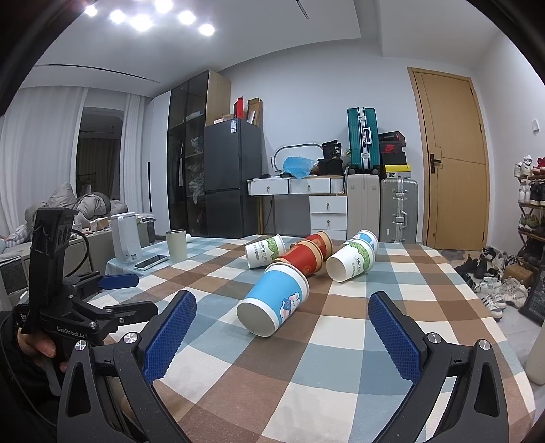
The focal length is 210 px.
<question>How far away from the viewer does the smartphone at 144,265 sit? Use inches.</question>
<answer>about 28.4in</answer>
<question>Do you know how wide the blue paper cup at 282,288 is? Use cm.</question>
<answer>about 5.7cm</answer>
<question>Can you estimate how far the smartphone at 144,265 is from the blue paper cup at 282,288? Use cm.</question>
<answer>about 74.0cm</answer>
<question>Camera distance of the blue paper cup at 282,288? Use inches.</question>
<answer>about 9.8in</answer>
